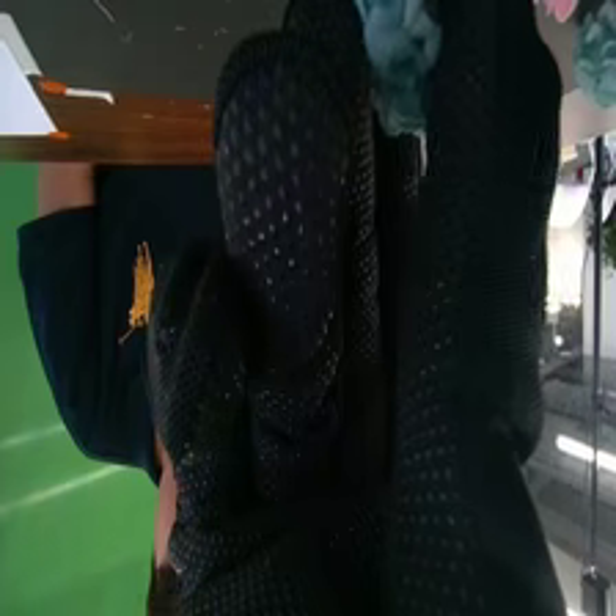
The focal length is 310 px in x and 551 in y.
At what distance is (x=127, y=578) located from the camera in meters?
1.07

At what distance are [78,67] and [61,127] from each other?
0.09 m

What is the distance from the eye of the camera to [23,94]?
0.19 metres

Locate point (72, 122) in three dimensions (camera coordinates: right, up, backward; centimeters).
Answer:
(-18.0, 7.8, -23.3)

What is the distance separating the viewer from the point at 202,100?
0.765 feet

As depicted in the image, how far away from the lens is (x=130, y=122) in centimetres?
24.8

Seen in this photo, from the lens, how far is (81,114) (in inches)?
8.84

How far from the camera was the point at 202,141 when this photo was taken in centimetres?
30.8

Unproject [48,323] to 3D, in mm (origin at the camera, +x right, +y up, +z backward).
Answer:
(-387, -14, -454)

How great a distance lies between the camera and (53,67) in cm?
17.2

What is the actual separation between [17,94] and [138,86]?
0.07 m

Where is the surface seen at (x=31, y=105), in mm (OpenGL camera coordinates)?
(-184, 74, -203)

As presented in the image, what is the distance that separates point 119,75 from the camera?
0.618ft

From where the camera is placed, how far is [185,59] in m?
0.18
